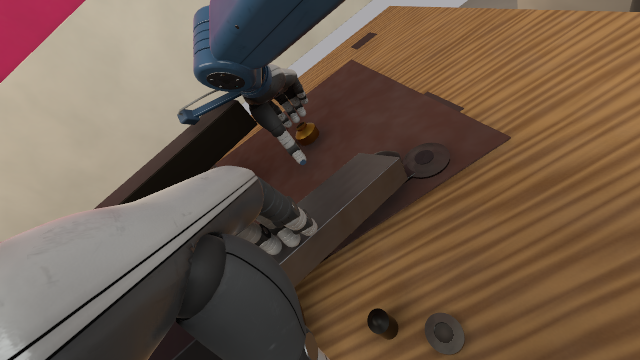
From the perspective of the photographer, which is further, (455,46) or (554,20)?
(455,46)

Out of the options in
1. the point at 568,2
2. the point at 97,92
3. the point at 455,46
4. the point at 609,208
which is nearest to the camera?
the point at 609,208

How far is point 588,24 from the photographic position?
382 mm

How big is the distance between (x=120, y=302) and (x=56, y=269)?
16 millimetres

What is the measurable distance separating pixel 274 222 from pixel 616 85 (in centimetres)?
44.6

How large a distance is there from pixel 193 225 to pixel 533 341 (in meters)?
0.288

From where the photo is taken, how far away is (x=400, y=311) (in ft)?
0.916

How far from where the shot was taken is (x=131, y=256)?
0.071 m

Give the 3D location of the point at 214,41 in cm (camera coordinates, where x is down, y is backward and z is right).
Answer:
(-14.9, -26.4, -11.3)

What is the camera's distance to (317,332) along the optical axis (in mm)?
315

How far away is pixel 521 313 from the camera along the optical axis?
22.6 cm

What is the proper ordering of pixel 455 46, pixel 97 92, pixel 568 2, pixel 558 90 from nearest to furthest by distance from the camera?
pixel 558 90 < pixel 455 46 < pixel 97 92 < pixel 568 2

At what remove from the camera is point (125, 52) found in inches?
36.62

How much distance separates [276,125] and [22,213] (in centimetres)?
151.1

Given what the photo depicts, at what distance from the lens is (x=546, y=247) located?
24.5cm

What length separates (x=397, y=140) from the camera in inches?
17.53

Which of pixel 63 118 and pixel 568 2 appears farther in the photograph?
pixel 568 2

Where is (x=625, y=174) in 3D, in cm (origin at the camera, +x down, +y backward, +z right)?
(-0.6, -24.7, 30.8)

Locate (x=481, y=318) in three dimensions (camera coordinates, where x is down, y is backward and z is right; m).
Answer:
(0.135, -0.238, 0.157)

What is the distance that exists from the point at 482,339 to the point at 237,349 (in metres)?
0.242

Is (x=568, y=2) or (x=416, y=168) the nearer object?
(x=416, y=168)

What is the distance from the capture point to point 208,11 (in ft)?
0.966

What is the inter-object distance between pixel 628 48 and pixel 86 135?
5.204ft
